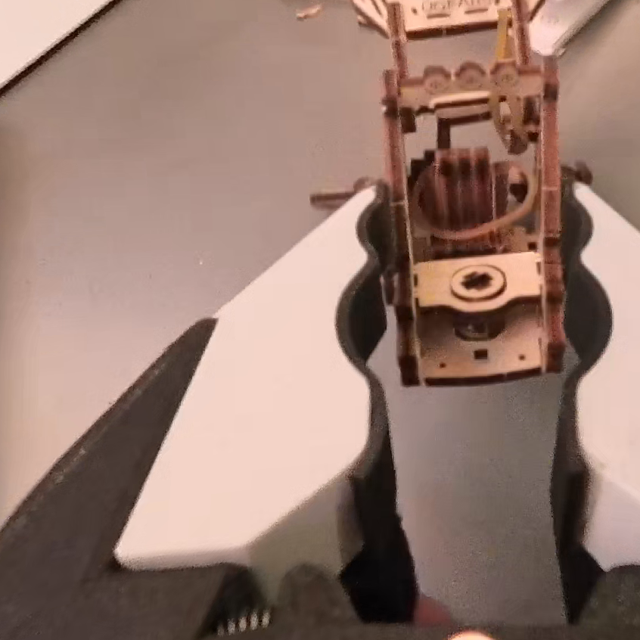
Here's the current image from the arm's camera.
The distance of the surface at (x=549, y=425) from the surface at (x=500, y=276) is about 0.06 meters.
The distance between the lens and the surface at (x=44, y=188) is 0.24 meters.
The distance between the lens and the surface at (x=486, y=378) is 0.14 meters.
